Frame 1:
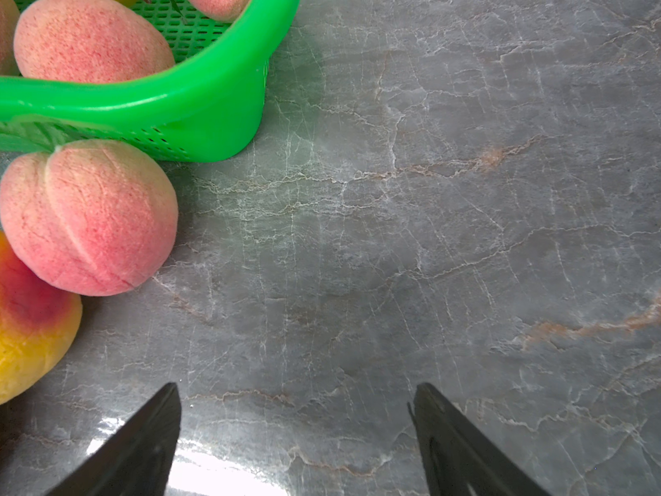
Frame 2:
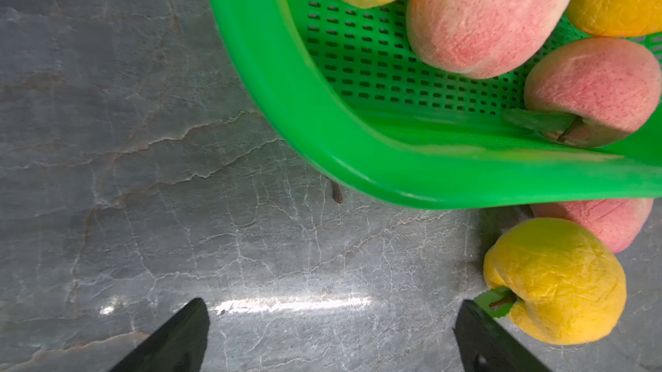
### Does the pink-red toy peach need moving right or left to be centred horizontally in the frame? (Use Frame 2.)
left

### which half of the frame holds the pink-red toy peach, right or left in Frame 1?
left

